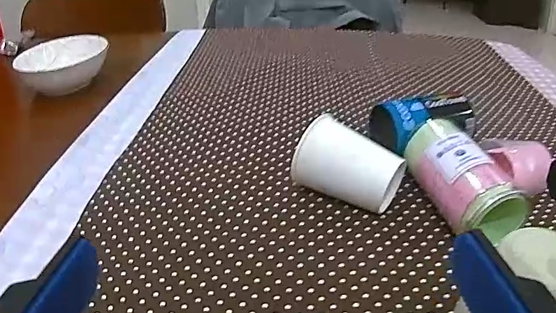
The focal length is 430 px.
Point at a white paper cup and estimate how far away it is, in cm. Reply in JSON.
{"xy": [337, 163], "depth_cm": 37.0}
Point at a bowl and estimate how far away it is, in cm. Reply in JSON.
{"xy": [73, 71], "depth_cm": 60.5}
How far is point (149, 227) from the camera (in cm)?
36.4
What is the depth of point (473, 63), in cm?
72.9
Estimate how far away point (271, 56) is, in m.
0.750
